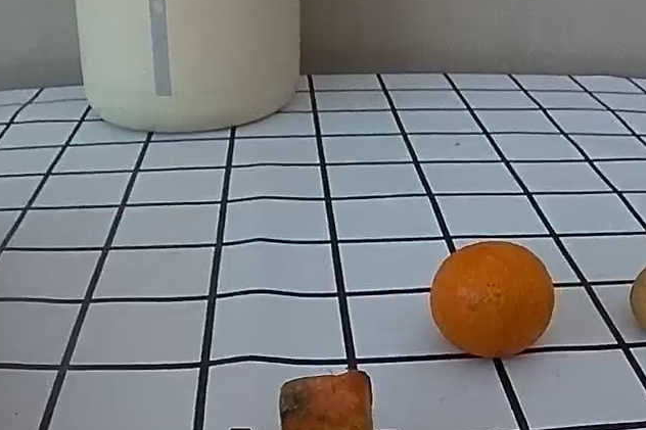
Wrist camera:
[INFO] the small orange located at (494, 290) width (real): 40 millimeters
